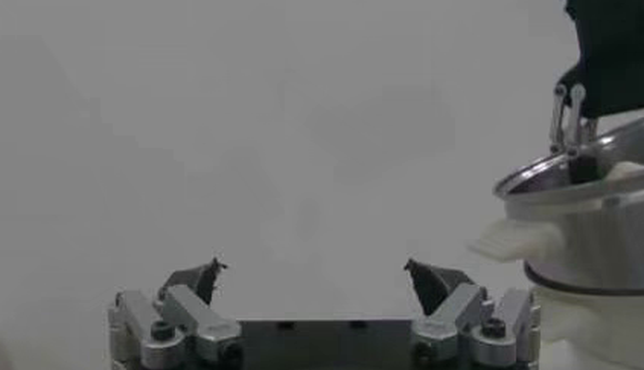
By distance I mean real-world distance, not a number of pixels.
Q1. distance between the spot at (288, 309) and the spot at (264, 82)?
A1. 31.8 centimetres

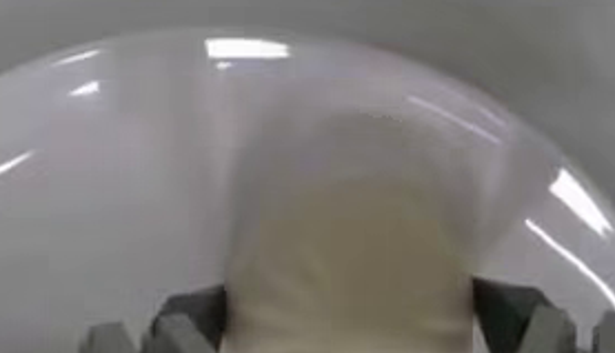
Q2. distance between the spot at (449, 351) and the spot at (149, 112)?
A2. 11.9 centimetres

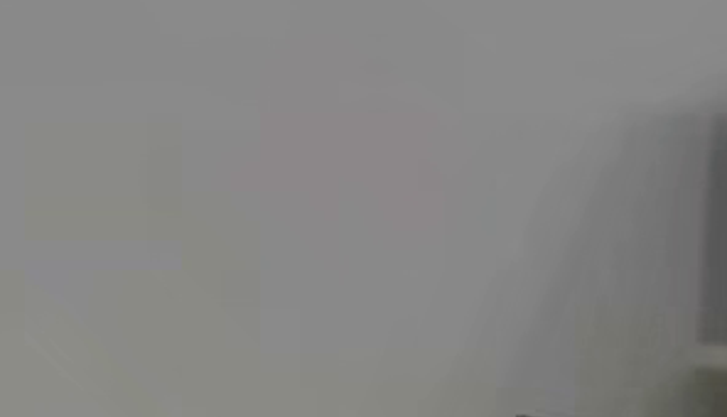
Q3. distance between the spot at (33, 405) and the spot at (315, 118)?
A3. 30.1 centimetres

